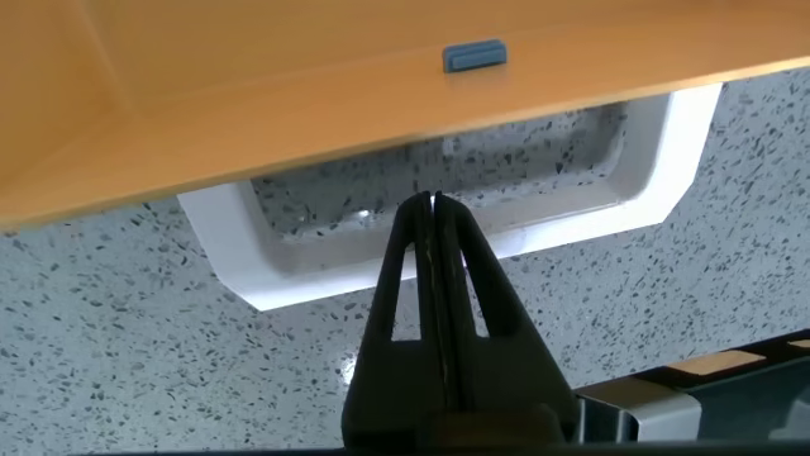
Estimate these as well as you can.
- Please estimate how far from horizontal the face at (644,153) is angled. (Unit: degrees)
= 84
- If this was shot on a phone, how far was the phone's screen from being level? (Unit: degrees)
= 32
